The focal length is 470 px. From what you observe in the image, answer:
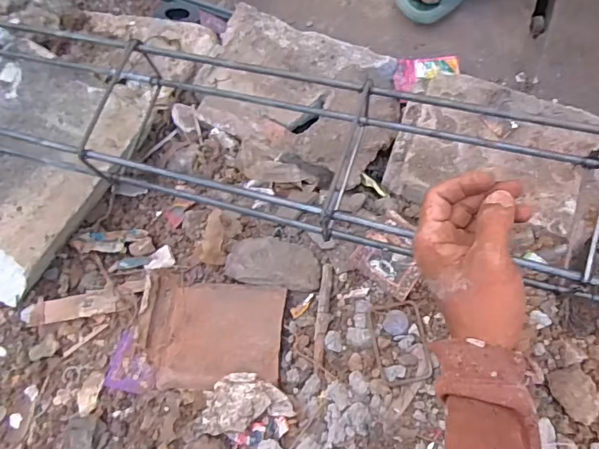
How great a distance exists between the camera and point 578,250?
567 mm

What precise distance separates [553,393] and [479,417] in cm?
29.2

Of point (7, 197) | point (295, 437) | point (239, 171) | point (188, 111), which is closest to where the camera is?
point (295, 437)

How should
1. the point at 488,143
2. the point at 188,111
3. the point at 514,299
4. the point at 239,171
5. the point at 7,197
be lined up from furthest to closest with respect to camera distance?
the point at 188,111
the point at 239,171
the point at 7,197
the point at 488,143
the point at 514,299

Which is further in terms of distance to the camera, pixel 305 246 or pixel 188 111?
pixel 188 111

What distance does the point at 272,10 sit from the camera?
92.4 centimetres

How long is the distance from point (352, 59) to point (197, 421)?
0.578 m

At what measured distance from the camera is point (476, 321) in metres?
0.281

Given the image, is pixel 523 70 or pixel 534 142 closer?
pixel 534 142

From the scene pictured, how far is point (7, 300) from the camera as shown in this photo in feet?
2.006

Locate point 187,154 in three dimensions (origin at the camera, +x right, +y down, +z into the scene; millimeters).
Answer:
(-166, -106, 719)

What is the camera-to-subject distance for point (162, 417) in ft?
1.810

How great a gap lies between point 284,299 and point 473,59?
571 millimetres

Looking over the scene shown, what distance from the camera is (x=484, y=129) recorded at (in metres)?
0.631

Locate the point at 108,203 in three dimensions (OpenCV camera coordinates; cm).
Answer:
(-26.6, -3.0, 68.3)

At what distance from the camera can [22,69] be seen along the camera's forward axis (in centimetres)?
62.5

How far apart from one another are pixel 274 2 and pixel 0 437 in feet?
2.727

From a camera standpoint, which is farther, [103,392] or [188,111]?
[188,111]

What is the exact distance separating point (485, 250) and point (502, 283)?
2.2 centimetres

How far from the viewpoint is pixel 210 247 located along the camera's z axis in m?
0.604

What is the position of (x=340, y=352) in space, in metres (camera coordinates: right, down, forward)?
(0.050, 0.151, 0.549)

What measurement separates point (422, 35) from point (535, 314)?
0.569 m

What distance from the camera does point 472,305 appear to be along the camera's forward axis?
28.2 cm
